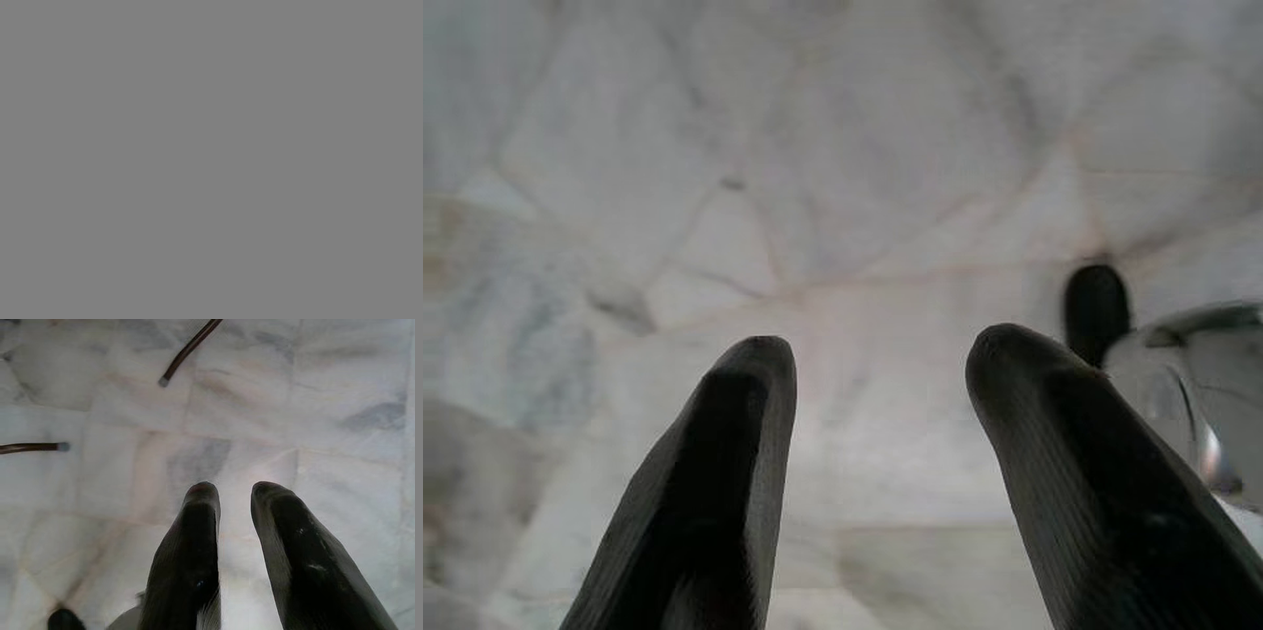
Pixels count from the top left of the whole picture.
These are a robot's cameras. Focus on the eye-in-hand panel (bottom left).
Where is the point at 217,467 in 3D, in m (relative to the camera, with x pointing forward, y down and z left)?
(0.723, -0.009, -0.037)

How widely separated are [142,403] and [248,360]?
1.195 feet

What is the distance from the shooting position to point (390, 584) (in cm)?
63.7

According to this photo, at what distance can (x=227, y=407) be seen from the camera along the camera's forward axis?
778mm

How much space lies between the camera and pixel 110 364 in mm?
864

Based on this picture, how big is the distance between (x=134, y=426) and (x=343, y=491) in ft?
2.056

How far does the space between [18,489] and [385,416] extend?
3.695ft

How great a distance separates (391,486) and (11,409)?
3.816 ft

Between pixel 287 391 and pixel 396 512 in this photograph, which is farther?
pixel 287 391

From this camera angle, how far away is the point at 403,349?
2.768 ft

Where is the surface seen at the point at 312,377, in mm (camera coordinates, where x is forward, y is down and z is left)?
(812, -295, -342)

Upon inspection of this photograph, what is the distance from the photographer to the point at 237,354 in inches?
32.97

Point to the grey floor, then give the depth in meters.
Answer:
[98,482], 0.765 meters

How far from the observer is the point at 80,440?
0.816 meters

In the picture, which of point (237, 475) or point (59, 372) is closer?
point (237, 475)

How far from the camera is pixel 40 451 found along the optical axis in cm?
81.9

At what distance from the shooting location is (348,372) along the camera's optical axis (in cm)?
82.1
